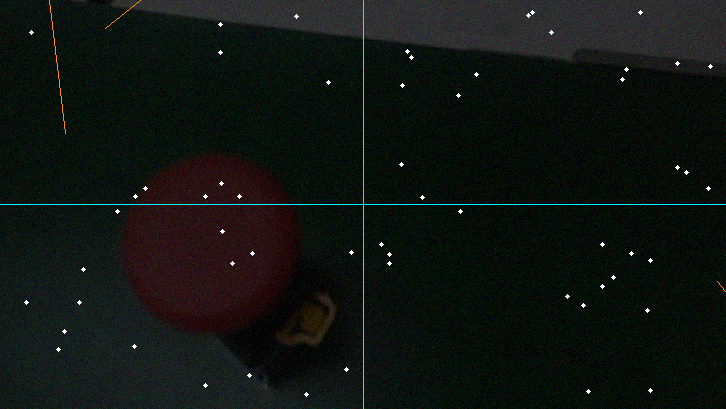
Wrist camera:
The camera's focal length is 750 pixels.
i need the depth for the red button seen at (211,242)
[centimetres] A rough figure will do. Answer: ~16 centimetres
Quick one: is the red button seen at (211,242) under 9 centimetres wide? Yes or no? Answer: Yes
